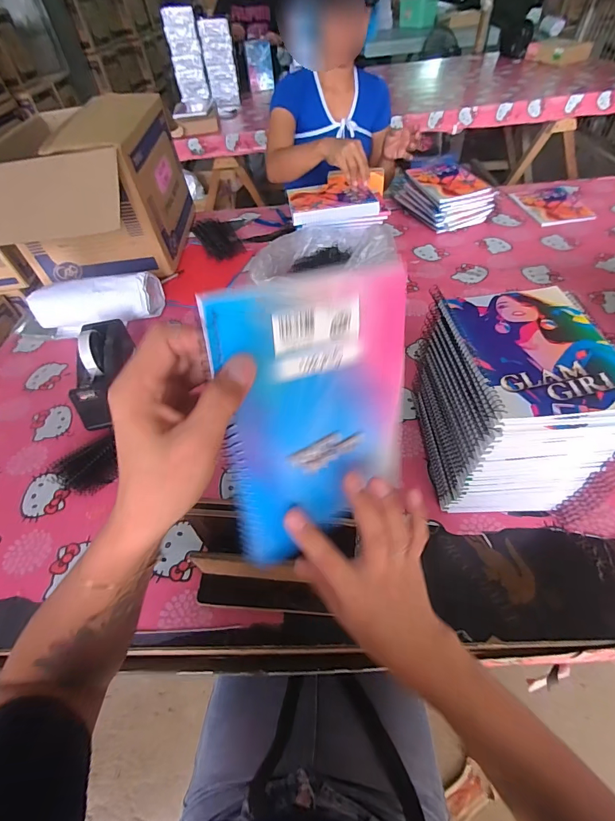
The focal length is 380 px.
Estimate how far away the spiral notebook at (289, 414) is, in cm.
26.9
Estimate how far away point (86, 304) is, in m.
0.796
